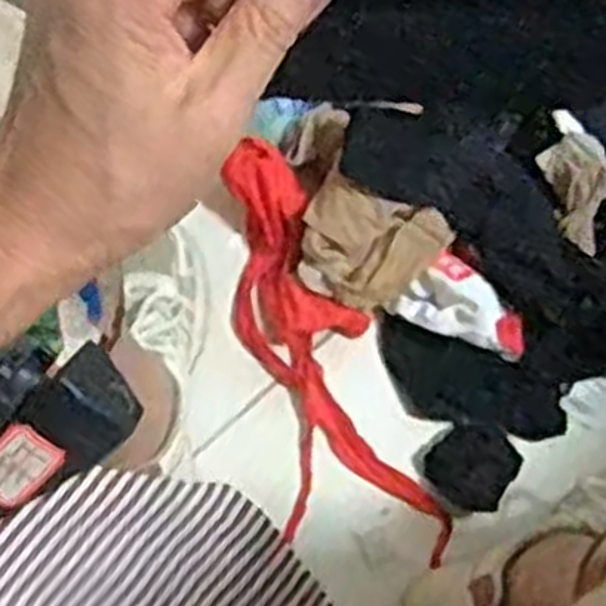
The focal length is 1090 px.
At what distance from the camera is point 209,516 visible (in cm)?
46.5

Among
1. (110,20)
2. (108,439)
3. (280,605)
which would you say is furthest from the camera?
(280,605)

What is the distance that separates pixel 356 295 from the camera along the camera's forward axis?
912 mm

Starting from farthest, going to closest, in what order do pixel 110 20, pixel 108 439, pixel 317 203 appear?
pixel 317 203, pixel 108 439, pixel 110 20

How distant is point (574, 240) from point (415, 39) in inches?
24.79

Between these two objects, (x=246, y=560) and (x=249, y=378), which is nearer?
(x=246, y=560)

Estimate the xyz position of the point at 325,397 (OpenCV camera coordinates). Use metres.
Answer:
(0.017, 0.077, 0.915)

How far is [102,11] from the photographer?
273mm

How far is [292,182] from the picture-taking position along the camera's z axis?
89.5 cm

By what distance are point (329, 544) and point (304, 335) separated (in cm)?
16.7

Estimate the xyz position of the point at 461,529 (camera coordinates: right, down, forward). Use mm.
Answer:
(123, 178, 902)

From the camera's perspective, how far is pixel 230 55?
11.62 inches

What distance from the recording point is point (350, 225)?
2.939ft

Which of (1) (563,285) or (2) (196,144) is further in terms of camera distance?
(1) (563,285)

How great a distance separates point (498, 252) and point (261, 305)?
0.198m

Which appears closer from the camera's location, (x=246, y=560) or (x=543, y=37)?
(x=543, y=37)

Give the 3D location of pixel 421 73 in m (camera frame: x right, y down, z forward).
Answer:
(0.033, -0.064, 0.302)

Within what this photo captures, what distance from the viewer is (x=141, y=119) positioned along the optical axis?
0.934 ft

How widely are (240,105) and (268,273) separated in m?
0.606

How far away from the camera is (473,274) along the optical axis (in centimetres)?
91.4

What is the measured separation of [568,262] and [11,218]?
682 millimetres

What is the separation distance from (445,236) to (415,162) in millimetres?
67

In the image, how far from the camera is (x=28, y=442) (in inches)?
12.82
